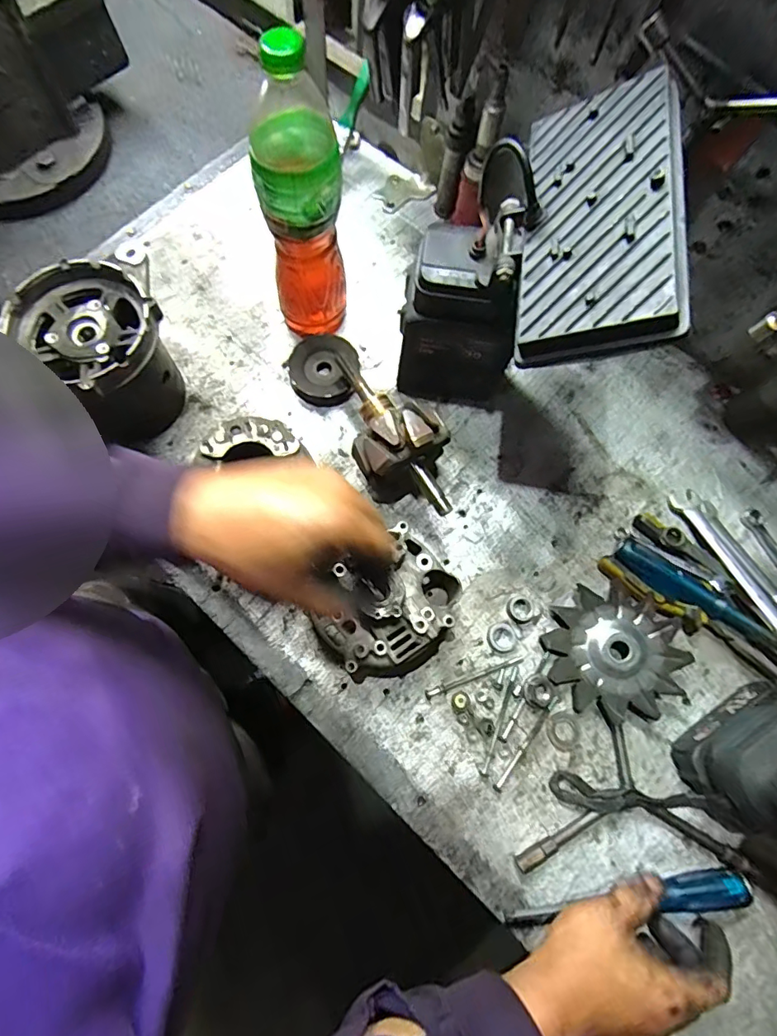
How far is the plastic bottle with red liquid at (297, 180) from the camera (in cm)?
46.7
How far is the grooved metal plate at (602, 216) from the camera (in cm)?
34.4
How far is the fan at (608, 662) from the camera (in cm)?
45.2
